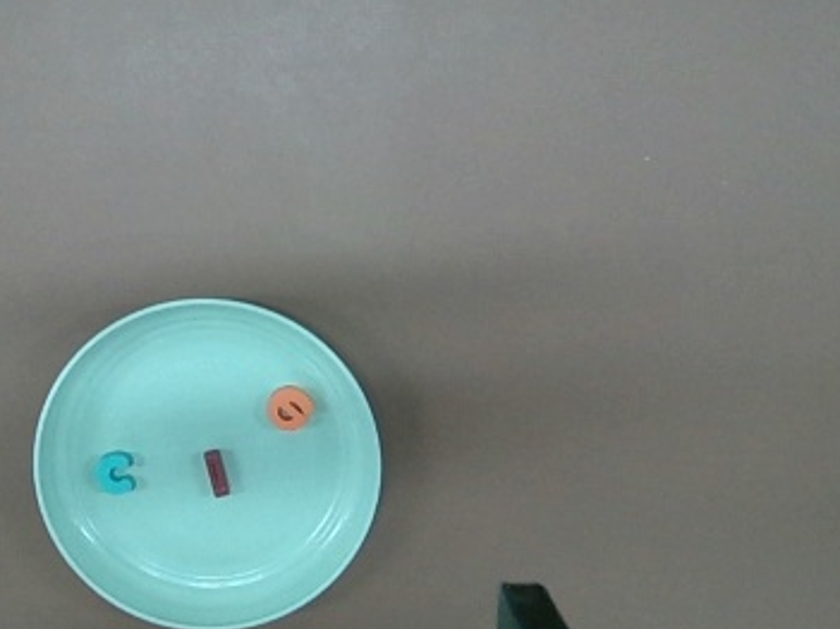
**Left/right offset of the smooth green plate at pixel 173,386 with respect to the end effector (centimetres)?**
5.5 centimetres left

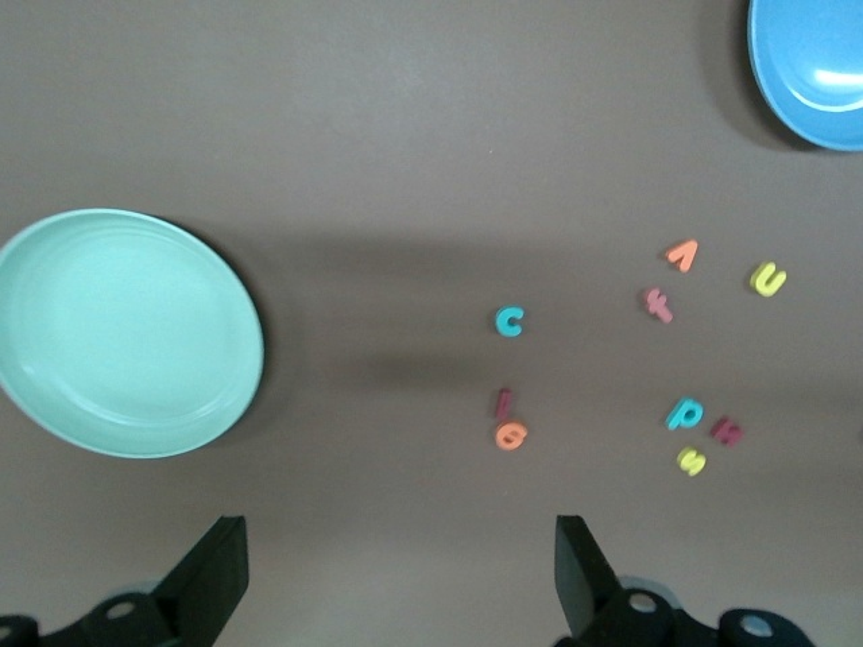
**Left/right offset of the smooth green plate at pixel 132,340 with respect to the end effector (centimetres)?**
22.9 centimetres left

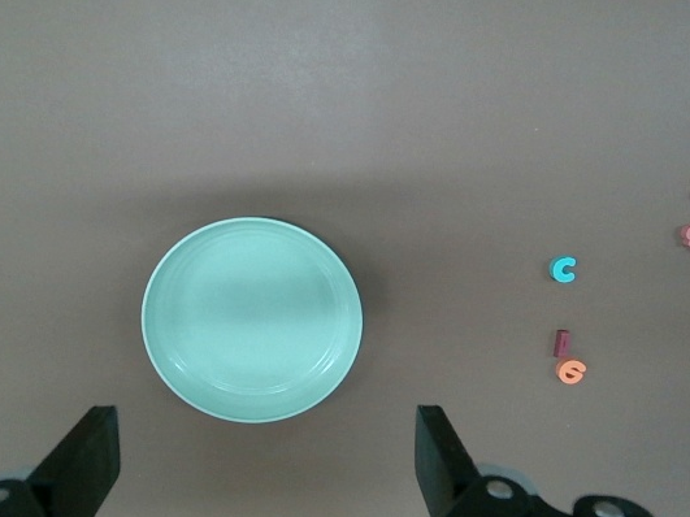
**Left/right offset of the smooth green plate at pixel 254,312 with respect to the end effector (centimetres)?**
3.3 centimetres left

